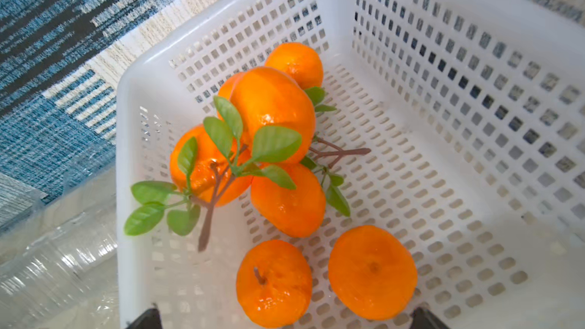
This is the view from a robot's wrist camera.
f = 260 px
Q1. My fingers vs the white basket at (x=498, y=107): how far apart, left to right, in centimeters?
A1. 13.2cm to the right

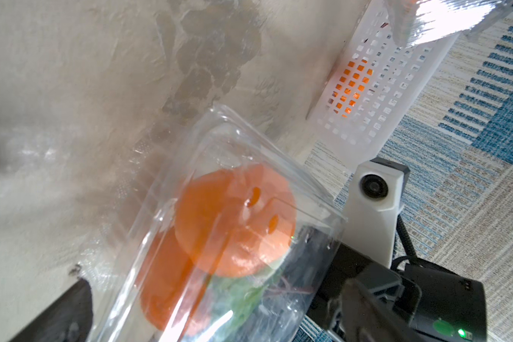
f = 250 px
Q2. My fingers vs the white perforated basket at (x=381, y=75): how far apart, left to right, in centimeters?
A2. 20.6cm to the right

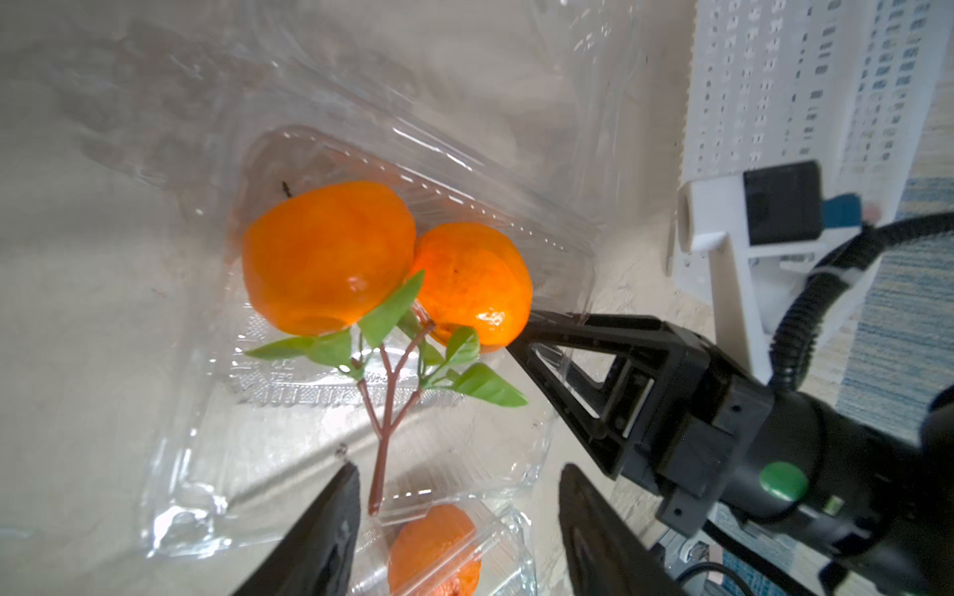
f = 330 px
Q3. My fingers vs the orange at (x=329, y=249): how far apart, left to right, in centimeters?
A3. 4.0cm to the left

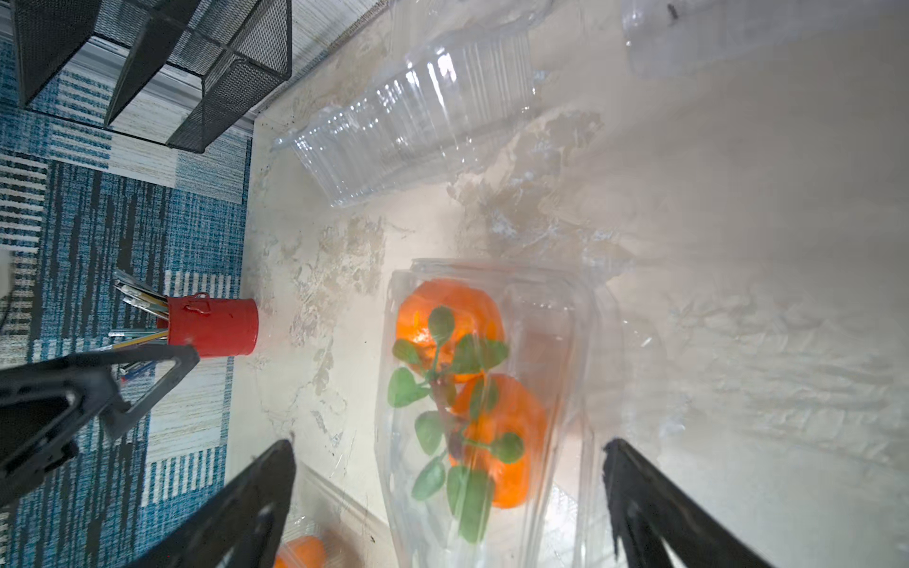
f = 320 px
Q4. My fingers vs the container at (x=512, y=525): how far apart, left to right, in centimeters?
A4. 4.3cm to the right

